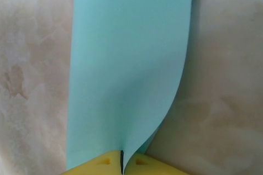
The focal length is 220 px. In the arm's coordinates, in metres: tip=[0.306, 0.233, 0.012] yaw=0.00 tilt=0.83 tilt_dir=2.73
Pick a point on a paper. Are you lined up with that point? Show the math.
Paper: pixel (128, 44)
Where the gripper would land if lowered straight down: (128, 160)
Error right in the picture ≈ 0.004 m
Error up in the picture ≈ 0.050 m
Picture right, in the arm's axes = (cos(yaw), sin(yaw)) = (cos(0.00), sin(0.00)) = (1.000, 0.000)
Picture up, in the arm's axes = (-sin(yaw), cos(yaw)) = (0.000, 1.000)
Move = error right × picture right + error up × picture up = 0.004 × (1.000, 0.000) + 0.050 × (0.000, 1.000) = (0.004, 0.050) m
Target = tip + move = (0.306, 0.233) + (0.004, 0.050) = (0.310, 0.283) m
Distance to move = √(0.004² + 0.050²) = 0.050 m
Lined up (within 0.02 m)? 0.050 ≥ 0.02, so no
